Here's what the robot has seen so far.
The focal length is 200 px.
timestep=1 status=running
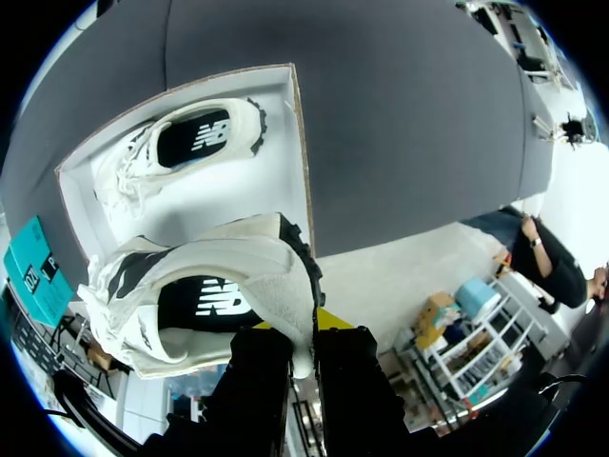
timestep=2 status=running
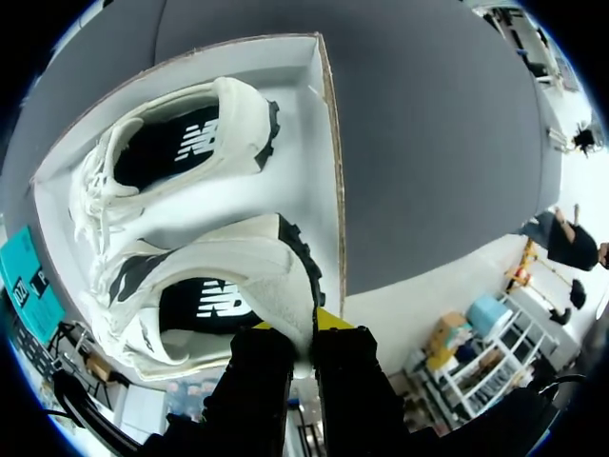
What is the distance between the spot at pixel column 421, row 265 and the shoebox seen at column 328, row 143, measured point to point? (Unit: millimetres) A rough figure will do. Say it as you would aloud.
two hundred ninety-seven millimetres
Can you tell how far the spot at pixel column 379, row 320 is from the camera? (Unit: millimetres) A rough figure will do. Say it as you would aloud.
one thousand six hundred two millimetres
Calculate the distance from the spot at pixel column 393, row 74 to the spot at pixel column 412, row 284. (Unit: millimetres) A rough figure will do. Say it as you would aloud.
one thousand six hundred seventy-four millimetres
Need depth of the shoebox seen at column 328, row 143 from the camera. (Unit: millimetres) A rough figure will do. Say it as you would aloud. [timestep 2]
one hundred twenty-four millimetres
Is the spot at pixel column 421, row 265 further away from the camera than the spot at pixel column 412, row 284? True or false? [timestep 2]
false
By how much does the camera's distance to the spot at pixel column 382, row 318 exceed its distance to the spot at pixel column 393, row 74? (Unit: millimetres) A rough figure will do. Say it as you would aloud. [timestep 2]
one thousand four hundred twelve millimetres
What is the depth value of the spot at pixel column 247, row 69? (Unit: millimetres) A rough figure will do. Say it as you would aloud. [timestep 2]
one hundred twenty-five millimetres
